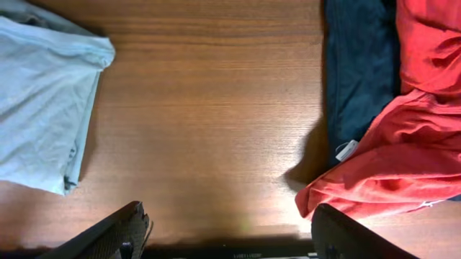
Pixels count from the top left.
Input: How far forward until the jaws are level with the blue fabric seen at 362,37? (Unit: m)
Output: 0.204 metres
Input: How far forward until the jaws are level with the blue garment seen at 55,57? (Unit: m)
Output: 0.206 metres
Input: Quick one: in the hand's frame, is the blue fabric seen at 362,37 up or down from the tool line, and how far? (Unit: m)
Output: 0.057 metres up
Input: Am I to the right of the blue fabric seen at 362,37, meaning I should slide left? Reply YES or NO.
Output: NO
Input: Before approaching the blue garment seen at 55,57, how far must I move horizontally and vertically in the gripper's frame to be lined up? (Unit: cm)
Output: 20.3 centimetres left, then 3.5 centimetres up
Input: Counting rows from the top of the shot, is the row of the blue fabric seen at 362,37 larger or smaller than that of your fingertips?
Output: smaller
